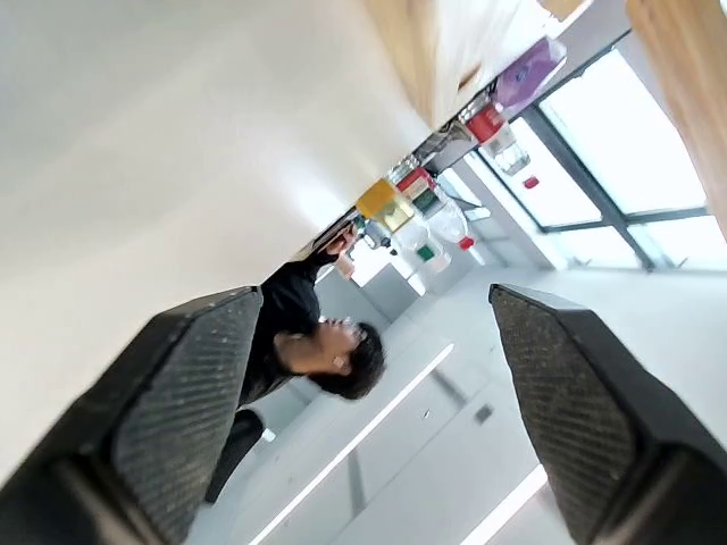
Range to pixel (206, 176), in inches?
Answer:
Roughly 4.5 inches.
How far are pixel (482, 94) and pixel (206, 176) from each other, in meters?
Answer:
approx 0.649 meters
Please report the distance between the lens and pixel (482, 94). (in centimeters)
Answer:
Roughly 63.0 centimeters from the viewpoint.
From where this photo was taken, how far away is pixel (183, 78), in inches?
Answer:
Somewhere near 2.8 inches.
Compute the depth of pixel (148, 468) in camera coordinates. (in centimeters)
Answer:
Around 6.1 centimeters.
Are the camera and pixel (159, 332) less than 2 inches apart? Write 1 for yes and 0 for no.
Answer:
0
